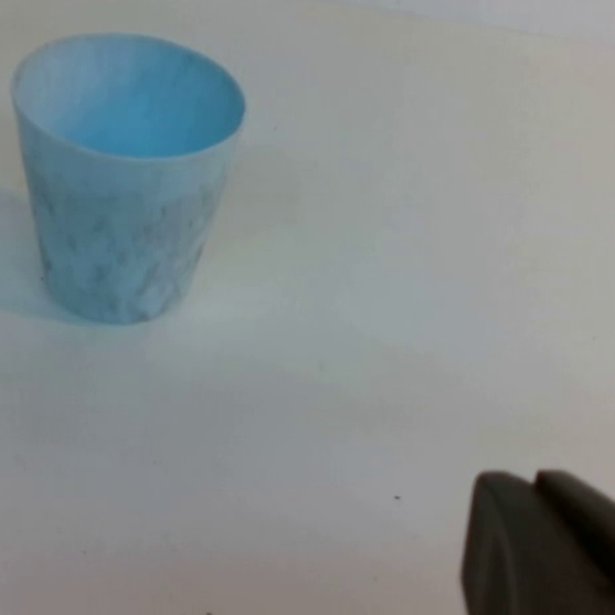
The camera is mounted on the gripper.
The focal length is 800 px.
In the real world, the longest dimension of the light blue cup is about 3.9 inches.
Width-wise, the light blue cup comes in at 2.6 inches.
